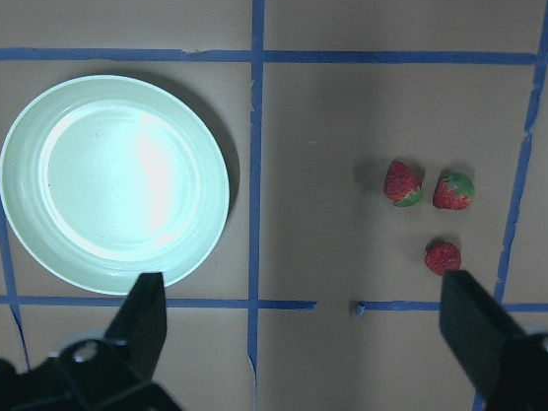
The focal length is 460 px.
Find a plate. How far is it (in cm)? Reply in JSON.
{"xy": [113, 178], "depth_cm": 41.2}
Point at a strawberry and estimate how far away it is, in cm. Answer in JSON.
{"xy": [402, 184], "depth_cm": 38.7}
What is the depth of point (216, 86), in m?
0.39
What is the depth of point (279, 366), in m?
0.47
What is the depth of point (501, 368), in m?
0.10
